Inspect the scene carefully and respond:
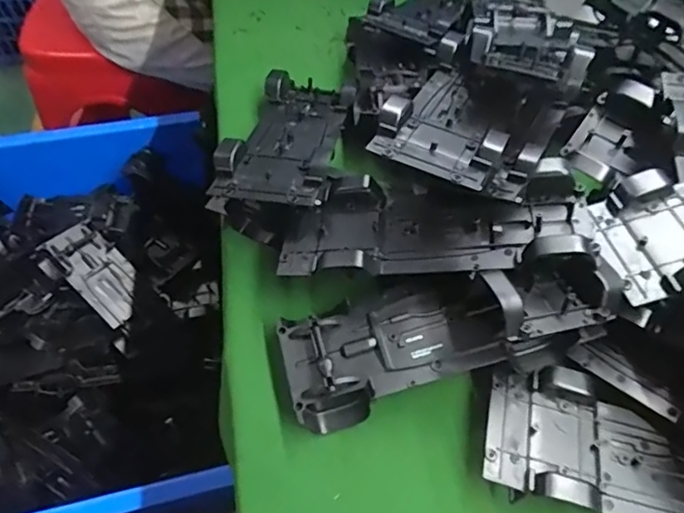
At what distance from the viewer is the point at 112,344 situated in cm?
64.3

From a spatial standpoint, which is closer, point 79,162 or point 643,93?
point 643,93

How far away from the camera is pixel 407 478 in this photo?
12.39 inches

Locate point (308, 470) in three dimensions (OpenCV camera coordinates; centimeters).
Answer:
(-1.9, 12.4, 31.5)

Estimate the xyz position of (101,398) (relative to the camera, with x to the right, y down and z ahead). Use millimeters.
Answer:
(-270, 159, 616)

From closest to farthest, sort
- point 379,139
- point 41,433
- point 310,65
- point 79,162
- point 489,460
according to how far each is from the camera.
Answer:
point 489,460
point 379,139
point 310,65
point 41,433
point 79,162

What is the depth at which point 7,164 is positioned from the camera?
0.76 meters

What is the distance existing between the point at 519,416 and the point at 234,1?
49.7cm

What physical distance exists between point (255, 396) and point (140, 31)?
803 mm

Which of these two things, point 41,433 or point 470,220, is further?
point 41,433

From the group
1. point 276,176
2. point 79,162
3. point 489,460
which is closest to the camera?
point 489,460

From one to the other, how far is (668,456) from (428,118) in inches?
10.10

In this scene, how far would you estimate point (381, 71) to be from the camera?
0.47 m

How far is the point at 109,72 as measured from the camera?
40.86 inches

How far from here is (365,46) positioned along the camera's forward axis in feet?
1.68

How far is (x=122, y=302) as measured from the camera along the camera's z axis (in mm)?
661

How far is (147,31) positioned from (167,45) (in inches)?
1.47

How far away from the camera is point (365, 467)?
0.32m

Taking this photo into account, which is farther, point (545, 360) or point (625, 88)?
point (625, 88)

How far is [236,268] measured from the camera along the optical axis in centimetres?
39.9

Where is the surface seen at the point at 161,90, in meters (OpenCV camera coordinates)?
(-0.383, -0.354, 1.160)

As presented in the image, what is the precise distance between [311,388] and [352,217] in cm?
11.8

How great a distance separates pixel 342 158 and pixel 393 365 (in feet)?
0.67
